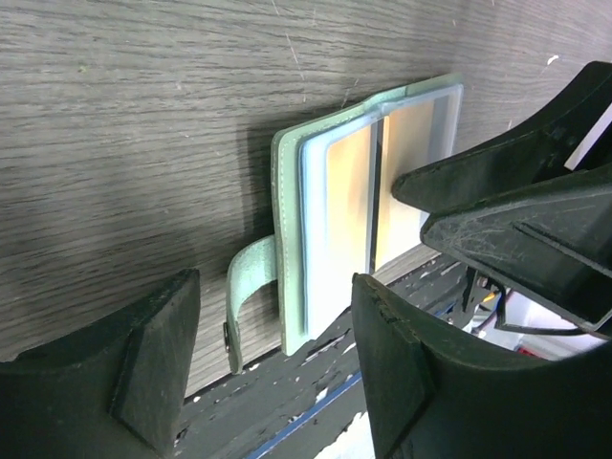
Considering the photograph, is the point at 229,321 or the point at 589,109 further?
the point at 589,109

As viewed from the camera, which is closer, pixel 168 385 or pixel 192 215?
pixel 168 385

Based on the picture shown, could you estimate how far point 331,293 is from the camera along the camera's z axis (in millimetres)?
199

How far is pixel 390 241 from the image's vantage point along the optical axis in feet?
0.780

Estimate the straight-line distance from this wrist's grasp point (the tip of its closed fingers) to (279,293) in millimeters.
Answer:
28

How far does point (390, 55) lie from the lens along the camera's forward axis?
19.8 centimetres

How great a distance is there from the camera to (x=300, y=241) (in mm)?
171

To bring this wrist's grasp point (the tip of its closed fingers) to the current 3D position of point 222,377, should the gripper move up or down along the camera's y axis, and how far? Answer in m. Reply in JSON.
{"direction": "down", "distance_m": 0.047}

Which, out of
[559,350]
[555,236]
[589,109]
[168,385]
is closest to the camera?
[168,385]

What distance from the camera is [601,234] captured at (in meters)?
0.173

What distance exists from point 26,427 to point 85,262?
0.074 meters

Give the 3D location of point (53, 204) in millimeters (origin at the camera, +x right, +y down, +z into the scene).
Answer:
(-67, -7, 105)

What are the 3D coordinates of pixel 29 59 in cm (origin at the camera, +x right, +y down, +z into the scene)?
(-6.4, -4.0, 9.2)

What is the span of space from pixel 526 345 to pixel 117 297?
0.793 m

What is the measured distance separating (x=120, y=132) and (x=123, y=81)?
0.045 feet

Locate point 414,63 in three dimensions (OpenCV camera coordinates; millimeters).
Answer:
(55, -85, 216)

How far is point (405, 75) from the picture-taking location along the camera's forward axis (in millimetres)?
213

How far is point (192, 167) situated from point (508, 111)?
29.8 cm

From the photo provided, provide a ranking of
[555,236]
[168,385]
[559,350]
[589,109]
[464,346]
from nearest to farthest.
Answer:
[464,346], [168,385], [555,236], [589,109], [559,350]

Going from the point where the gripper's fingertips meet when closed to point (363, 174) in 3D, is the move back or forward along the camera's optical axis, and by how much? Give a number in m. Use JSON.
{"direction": "forward", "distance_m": 0.045}

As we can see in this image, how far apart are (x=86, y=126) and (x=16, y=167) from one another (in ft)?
0.065

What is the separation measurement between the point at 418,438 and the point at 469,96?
25.6 centimetres

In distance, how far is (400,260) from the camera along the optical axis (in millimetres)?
279

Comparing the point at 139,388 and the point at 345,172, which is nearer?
the point at 139,388

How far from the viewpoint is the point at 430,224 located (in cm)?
17.2

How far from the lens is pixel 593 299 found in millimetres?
179

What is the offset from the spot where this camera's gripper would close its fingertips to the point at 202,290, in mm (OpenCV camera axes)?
(-27, 4, 6)
